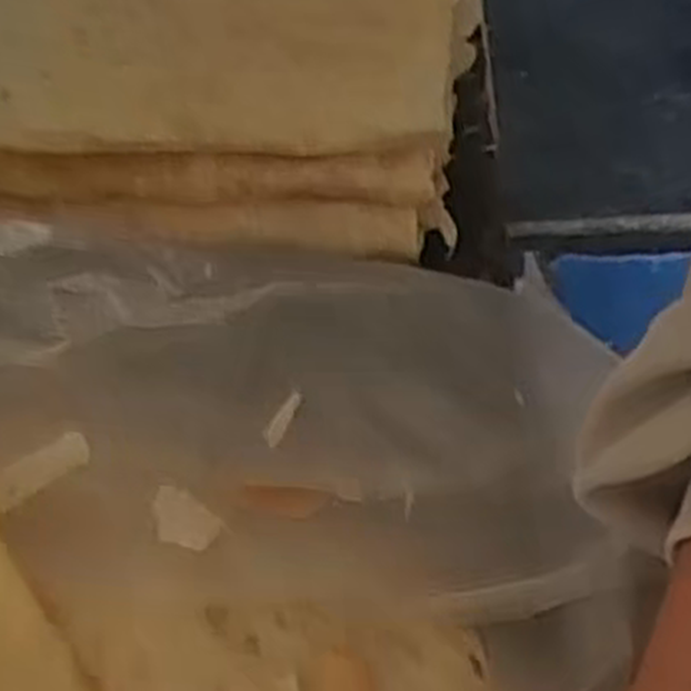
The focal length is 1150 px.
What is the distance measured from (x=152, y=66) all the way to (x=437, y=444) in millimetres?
208

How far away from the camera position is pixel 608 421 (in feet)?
1.161

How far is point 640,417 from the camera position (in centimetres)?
34.2

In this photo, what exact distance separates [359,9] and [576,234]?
4.002 ft

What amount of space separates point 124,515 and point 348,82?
0.218 m

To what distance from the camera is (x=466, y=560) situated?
0.413 metres

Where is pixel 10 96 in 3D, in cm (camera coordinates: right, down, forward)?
(-15.0, -11.1, 52.8)

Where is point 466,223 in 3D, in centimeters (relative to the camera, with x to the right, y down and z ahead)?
(17.8, -18.0, 171.0)

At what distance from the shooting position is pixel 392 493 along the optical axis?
1.388 ft

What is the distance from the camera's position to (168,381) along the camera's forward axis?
1.399ft

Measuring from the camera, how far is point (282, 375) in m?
0.430

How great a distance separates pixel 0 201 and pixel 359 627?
0.277 meters

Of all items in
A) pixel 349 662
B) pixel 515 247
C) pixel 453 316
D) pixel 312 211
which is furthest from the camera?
pixel 515 247

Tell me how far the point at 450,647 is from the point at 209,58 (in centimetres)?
27.0

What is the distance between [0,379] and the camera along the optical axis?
417 mm

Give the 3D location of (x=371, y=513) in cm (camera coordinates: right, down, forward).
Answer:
(0.9, 6.1, 41.9)

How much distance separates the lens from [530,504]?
0.430m

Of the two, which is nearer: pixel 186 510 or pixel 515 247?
pixel 186 510

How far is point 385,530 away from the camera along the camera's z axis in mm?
416

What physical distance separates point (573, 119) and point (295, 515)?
4.907ft

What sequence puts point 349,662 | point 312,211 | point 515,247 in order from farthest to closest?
point 515,247 → point 312,211 → point 349,662

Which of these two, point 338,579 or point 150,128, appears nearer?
point 338,579

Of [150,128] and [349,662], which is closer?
[349,662]
